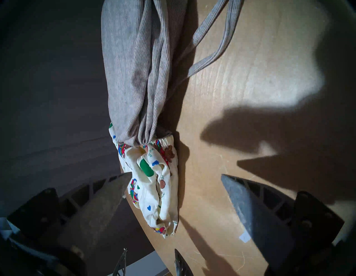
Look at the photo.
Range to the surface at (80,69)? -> 0.70 m, roughly.
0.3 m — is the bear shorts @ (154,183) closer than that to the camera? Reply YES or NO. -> YES.
